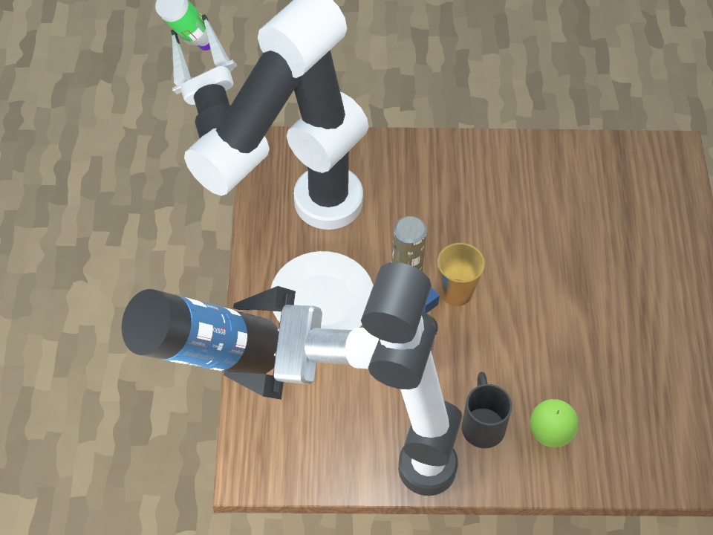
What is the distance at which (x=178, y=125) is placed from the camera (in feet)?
10.056

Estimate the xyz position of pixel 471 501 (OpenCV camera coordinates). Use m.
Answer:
(0.175, 0.356, 1.817)

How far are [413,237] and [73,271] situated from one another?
1185 millimetres

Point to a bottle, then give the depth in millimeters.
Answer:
(198, 334), 1589 millimeters

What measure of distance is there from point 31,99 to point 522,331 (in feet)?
5.498

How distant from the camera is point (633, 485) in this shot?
6.021 feet

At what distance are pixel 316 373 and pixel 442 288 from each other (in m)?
0.252

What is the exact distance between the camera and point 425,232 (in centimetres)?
192.3

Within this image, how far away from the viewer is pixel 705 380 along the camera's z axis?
76.17 inches

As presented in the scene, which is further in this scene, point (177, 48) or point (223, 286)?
point (223, 286)

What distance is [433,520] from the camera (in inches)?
98.61

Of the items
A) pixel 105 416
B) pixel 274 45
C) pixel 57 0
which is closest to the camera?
pixel 274 45

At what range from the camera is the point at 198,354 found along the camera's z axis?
1.607 m

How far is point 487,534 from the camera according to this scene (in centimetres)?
249.0

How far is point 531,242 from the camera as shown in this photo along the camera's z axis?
2.075m

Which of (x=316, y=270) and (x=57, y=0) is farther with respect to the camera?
(x=57, y=0)

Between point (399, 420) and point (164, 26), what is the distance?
1733 mm

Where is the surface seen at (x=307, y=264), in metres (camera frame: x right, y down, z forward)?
(-0.084, -0.006, 2.028)
